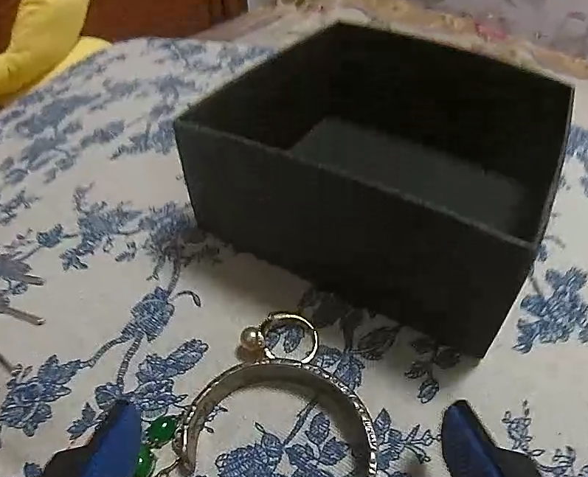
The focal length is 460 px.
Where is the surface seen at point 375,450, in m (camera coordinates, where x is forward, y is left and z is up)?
(0.124, -0.025, -0.063)

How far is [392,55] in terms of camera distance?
0.220 m

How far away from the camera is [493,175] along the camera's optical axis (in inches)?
8.51

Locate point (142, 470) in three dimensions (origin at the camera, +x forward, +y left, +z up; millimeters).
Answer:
(122, 48, -71)

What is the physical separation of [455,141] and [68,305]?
7.94 inches

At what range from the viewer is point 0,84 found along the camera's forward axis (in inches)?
18.92

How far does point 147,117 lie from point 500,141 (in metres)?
0.211

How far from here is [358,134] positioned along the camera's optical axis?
0.244 meters

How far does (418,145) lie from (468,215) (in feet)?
0.183

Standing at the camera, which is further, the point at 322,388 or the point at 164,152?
the point at 164,152

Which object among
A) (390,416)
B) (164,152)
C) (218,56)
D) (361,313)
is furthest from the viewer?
(218,56)

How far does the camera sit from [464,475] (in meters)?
0.092

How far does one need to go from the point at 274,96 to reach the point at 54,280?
130 millimetres

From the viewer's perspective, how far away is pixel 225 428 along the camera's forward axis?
0.134 metres

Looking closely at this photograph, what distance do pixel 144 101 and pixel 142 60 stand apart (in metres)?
0.085

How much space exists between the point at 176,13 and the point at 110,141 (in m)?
1.004

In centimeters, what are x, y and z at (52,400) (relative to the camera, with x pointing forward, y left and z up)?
(14.1, 8.8, -5.7)

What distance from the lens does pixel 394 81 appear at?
227 millimetres

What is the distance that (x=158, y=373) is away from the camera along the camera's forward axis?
0.487 ft

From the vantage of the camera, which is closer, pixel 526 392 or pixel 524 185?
pixel 526 392

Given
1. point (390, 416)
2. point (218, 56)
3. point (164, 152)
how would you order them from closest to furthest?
1. point (390, 416)
2. point (164, 152)
3. point (218, 56)

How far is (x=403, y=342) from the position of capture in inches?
6.03

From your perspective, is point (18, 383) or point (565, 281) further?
point (565, 281)
